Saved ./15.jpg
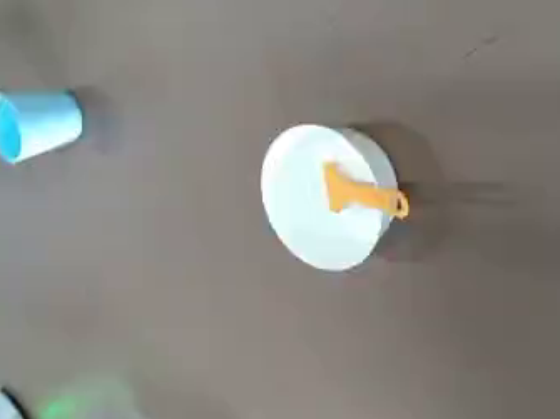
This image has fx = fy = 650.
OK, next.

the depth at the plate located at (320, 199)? approx. 54.2 cm
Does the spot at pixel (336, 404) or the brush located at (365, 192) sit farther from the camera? the spot at pixel (336, 404)
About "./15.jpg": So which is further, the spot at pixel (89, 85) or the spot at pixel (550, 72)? the spot at pixel (89, 85)
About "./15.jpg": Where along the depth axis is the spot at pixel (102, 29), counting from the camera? approx. 70.3 cm
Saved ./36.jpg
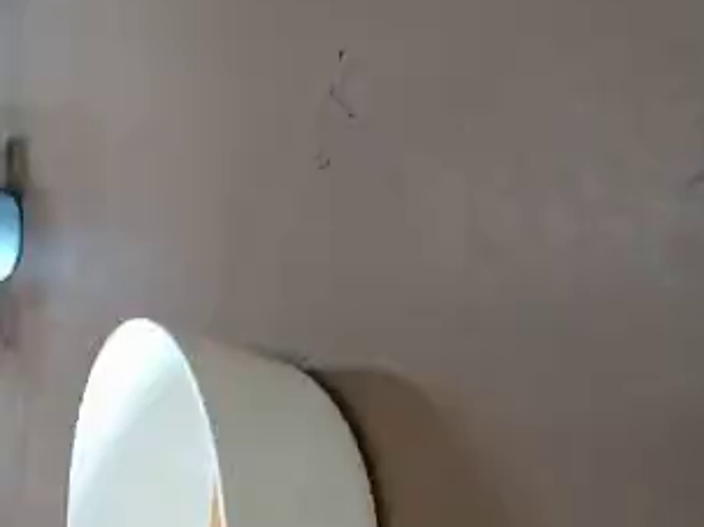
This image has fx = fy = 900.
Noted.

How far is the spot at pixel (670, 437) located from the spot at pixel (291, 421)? approx. 8.6 cm
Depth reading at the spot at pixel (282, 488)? approx. 19.0 cm
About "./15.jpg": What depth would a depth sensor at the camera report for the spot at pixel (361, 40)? approx. 50.1 cm
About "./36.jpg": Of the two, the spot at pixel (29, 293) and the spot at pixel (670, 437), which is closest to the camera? the spot at pixel (670, 437)
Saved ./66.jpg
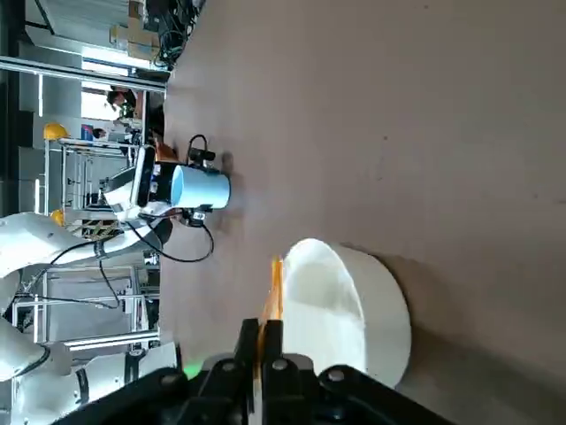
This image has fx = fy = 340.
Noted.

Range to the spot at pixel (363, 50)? approx. 26.4 cm
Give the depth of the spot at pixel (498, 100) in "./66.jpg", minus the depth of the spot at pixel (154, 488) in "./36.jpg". -9.5 cm
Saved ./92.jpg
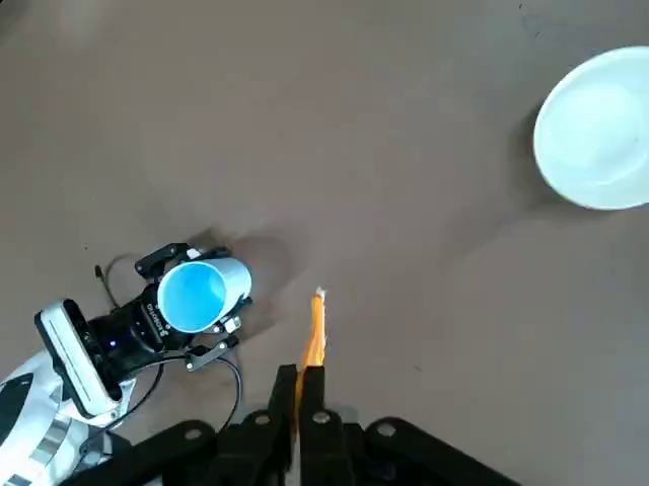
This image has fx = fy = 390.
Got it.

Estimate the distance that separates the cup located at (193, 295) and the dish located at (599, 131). approx. 42.5 cm
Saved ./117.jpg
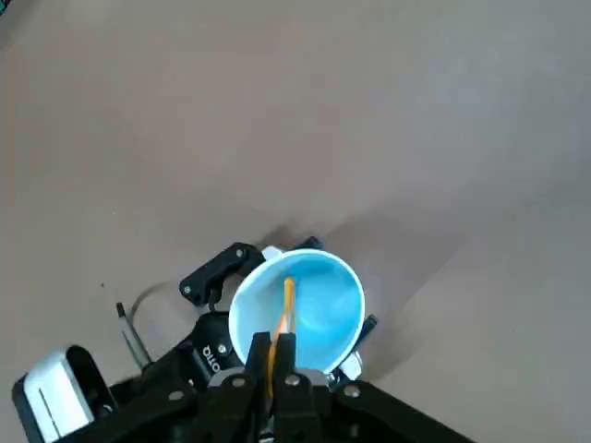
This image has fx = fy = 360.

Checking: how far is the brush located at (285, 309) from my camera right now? approx. 20.8 cm
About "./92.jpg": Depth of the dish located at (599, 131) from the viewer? approx. 33.4 cm
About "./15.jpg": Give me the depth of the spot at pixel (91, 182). approx. 80.4 cm
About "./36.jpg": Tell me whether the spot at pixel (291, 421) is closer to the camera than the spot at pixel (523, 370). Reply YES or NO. NO
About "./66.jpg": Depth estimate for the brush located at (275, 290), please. approx. 18.5 cm
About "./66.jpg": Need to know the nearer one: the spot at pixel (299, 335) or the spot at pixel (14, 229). the spot at pixel (299, 335)
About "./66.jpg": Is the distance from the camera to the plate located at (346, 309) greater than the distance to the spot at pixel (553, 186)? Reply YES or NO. YES
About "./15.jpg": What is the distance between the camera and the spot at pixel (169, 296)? approx. 76.8 cm
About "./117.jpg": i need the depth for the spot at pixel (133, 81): approx. 33.5 cm
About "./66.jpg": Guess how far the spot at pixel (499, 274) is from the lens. approx. 16.4 cm
